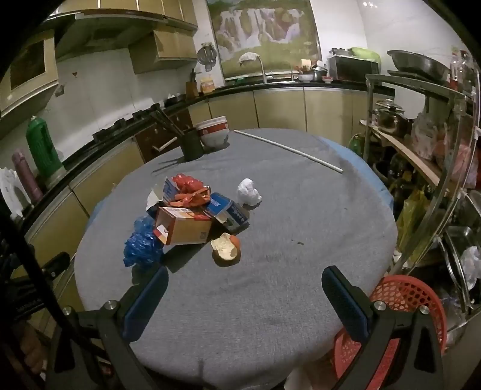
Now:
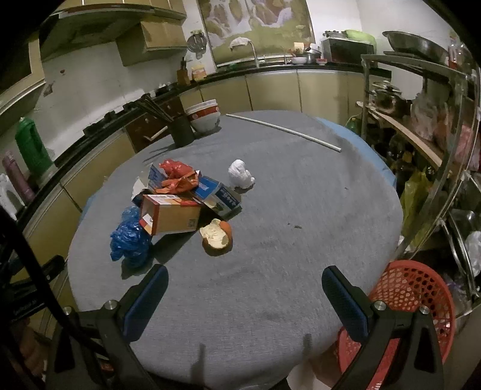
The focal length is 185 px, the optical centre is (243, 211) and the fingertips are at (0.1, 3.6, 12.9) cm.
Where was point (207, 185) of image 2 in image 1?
[219, 201]
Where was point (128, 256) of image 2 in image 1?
[141, 262]
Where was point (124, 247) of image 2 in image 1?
[138, 254]
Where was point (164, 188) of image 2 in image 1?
[178, 202]
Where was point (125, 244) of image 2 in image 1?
[139, 251]
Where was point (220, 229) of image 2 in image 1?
[229, 242]
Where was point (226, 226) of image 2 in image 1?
[235, 240]
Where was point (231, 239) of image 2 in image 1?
[239, 252]
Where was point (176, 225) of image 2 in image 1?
[188, 236]
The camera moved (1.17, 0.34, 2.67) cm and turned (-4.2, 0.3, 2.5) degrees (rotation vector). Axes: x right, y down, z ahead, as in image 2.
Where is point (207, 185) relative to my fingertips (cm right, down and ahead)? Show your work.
Same point in image 1: (219, 201)
Lens distortion: small
With the camera's turn undone = (219, 201) rotated by (4.2, -0.3, -2.5) degrees = (217, 188)
Parallax in x = 217 - 207 = 10 px
Pixels from centre = 217 - 243 = -26 px
Depth = (focal length * move right - pixels from centre * move ahead) / parallax = (185 * 1.17 - (-26) * 2.67) / 10 = (216.45 - (-69.42)) / 10 = 285.87 / 10 = 28.6 cm
Right of the camera = (x - centre x) * depth / focal length = (207 - 243) * 28.6 / 185 = -5.6 cm
Down from the camera = (y - centre y) * depth / focal length = (185 - 211) * 28.6 / 185 = -4.0 cm
From the fingertips = (right, down, depth) - fingertips = (-5.6, -4.0, 28.6) - (0.1, 3.6, 12.9) = (-5.7, -7.6, 15.7) cm
If I closed now, would that point be between the fingertips? no
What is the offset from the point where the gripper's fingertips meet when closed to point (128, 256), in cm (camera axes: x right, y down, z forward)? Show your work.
Same point in image 1: (141, 262)
Lens distortion: too large to triangulate
Estimated depth: about 23.2 cm
Right of the camera: about -17.1 cm
Down from the camera: about 6.7 cm
From the fingertips = (right, down, depth) - fingertips = (-17.1, 6.7, 23.2) - (0.1, 3.6, 12.9) = (-17.2, 3.1, 10.3) cm
If I closed now, would that point be between the fingertips? no
